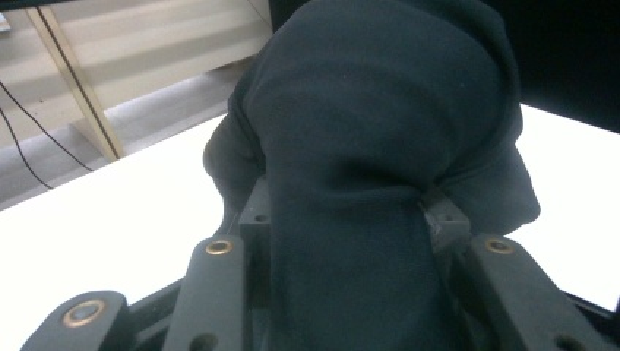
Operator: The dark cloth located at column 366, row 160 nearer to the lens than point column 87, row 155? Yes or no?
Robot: yes
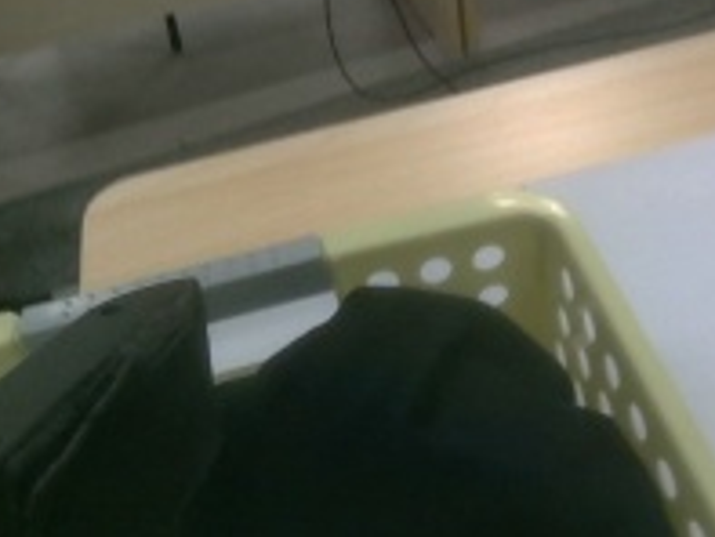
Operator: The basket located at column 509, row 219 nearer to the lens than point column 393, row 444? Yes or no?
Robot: no
